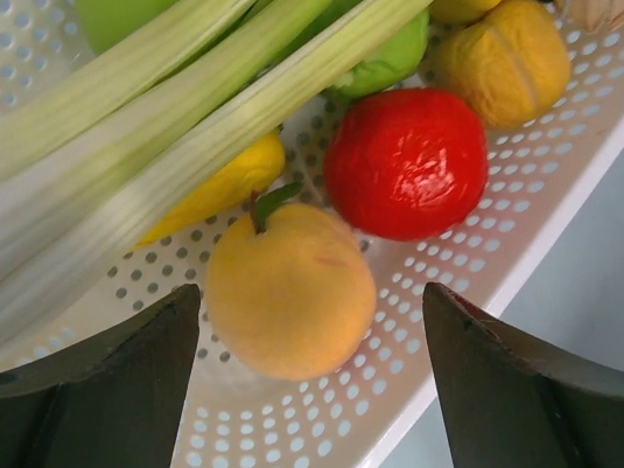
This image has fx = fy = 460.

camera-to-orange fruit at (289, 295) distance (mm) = 179
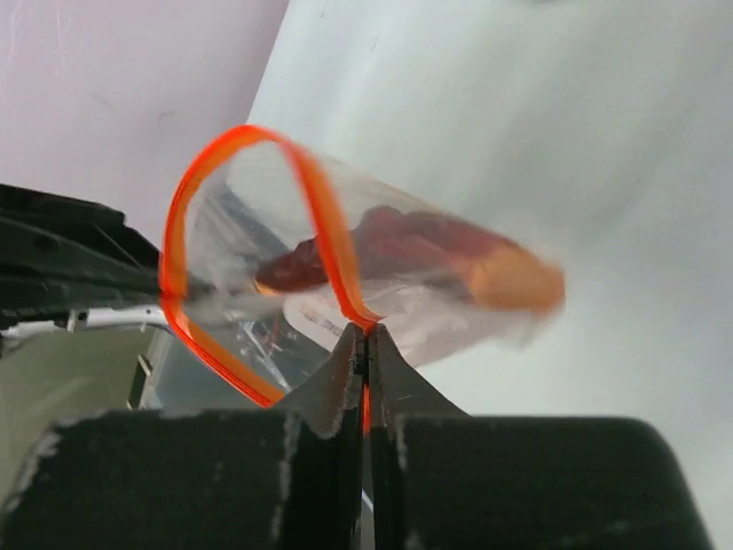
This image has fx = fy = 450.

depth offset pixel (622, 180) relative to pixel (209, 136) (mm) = -429
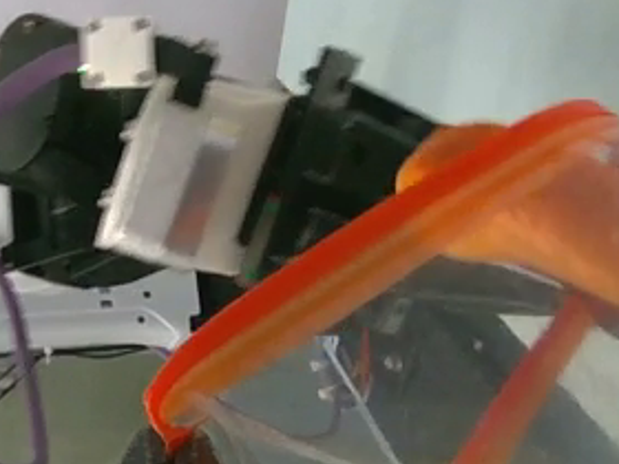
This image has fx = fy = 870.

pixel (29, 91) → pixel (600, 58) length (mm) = 301
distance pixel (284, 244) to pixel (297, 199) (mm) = 15
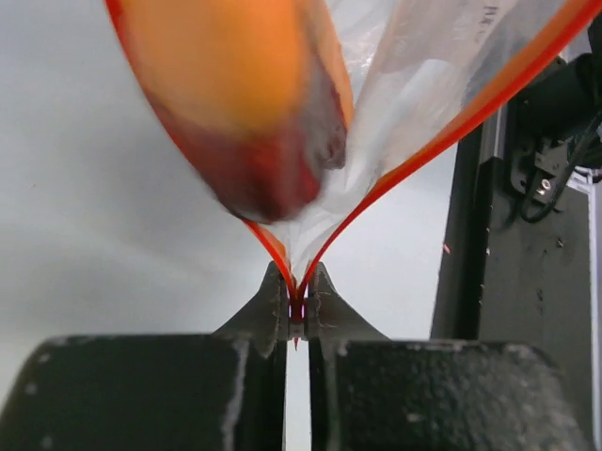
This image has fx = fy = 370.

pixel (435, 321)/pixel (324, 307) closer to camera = pixel (324, 307)
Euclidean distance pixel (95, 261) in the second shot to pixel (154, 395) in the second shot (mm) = 958
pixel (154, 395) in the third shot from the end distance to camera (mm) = 1046
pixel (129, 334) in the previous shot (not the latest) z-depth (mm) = 596
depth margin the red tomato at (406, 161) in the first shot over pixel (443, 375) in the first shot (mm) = 74
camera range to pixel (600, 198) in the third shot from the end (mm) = 387
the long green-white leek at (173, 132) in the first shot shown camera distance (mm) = 152
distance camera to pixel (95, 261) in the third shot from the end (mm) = 216
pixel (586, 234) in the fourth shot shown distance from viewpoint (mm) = 358
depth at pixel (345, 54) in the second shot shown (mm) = 627
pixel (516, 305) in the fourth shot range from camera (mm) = 308
